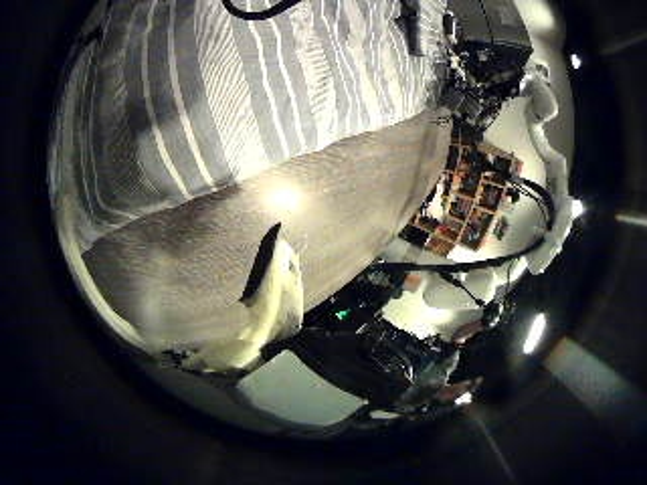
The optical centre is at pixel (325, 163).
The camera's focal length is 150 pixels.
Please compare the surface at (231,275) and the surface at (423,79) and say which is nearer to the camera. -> The surface at (231,275).
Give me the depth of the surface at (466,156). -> 164.8 centimetres.
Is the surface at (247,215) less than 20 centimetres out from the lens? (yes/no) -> Yes.
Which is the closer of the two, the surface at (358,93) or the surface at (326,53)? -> The surface at (326,53).
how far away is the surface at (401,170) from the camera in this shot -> 26.6 centimetres.
